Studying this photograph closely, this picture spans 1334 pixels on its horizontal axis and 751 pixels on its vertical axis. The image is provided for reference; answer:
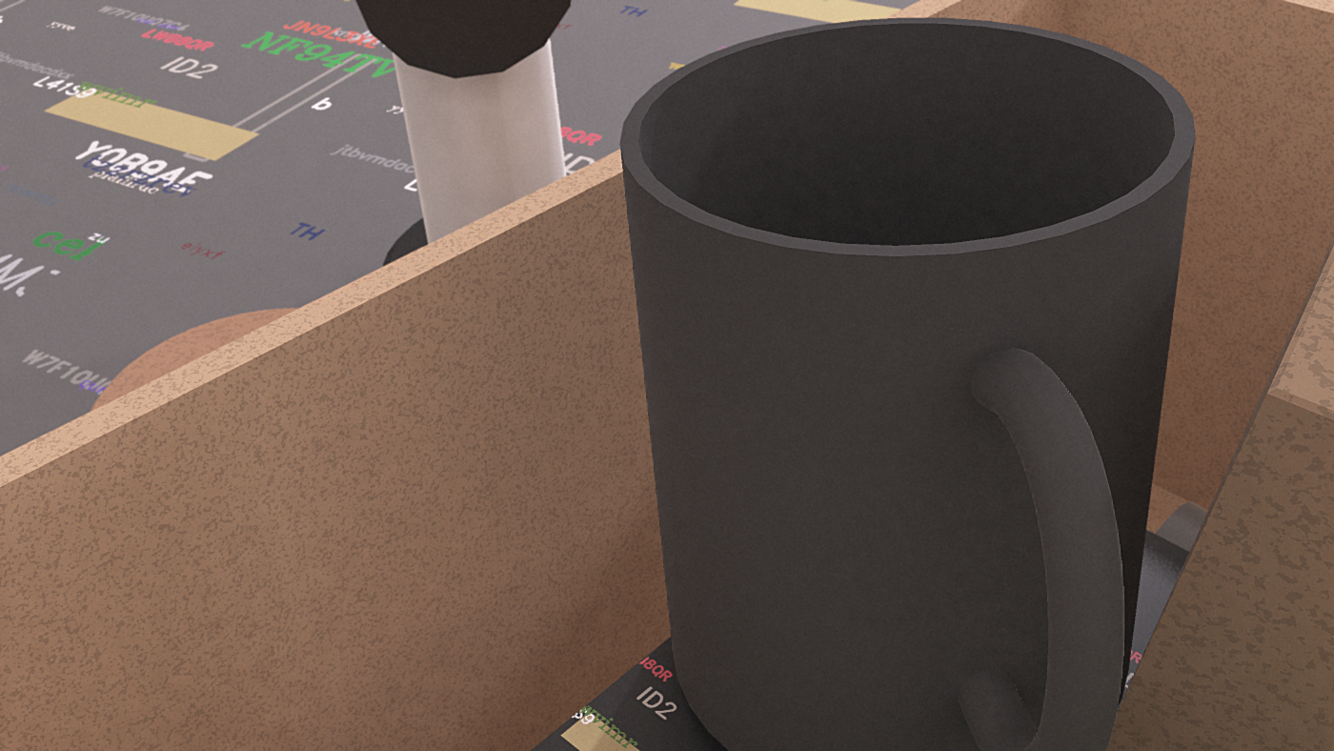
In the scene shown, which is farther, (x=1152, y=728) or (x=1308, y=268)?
(x=1308, y=268)

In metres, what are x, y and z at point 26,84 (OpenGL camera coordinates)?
(-0.343, 0.156, -0.806)

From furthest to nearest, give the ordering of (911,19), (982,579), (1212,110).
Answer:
(1212,110), (911,19), (982,579)

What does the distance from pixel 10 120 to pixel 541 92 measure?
388 millimetres

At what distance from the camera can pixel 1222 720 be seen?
238 mm

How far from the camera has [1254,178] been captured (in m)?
0.407

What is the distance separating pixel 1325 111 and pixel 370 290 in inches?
9.72

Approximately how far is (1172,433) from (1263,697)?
0.250 metres

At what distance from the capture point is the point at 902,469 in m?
0.226

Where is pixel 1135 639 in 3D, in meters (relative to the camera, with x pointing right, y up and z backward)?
(0.095, -0.054, -0.307)

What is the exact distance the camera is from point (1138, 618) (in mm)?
311

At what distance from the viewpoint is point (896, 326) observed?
0.212 meters

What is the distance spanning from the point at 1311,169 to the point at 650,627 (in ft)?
0.695

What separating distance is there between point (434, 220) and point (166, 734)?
27.2cm

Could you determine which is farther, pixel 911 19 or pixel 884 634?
pixel 911 19

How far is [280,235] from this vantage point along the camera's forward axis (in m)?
0.657

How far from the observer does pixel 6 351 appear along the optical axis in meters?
0.598

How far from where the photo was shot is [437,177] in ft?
1.730

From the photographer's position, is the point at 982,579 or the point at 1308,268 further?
the point at 1308,268

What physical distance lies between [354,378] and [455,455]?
0.121 ft

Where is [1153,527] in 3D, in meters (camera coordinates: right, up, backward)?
(0.151, -0.047, -0.468)

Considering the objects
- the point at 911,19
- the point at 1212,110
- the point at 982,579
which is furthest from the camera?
the point at 1212,110

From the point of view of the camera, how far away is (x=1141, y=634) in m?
0.308
